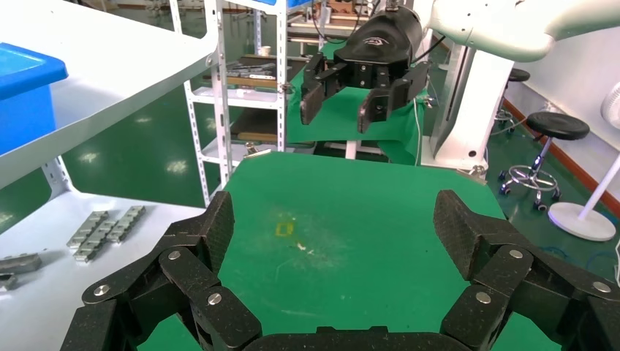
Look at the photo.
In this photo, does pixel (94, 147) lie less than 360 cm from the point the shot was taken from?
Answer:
Yes
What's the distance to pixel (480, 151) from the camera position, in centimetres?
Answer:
186.7
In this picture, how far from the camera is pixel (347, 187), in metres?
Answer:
0.692
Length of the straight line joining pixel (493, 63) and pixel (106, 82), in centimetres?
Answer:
178.7
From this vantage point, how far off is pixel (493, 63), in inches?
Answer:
64.2
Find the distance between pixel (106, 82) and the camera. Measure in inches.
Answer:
15.8
